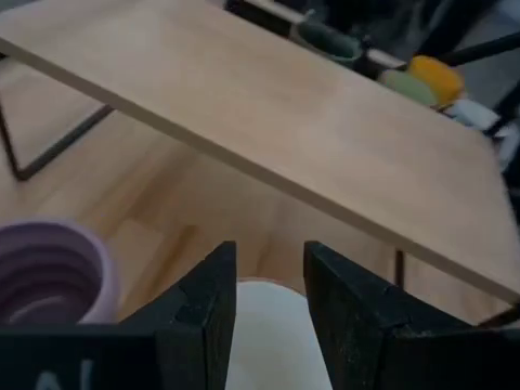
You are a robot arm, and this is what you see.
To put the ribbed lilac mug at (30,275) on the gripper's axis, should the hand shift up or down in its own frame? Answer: down
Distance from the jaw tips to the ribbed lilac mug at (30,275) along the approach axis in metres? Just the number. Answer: 0.099
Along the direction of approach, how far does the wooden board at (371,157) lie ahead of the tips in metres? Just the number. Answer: 0.164
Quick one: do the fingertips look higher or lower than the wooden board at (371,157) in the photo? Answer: lower
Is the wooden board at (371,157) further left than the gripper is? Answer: no
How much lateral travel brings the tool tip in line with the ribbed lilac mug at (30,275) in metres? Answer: left by 0.148
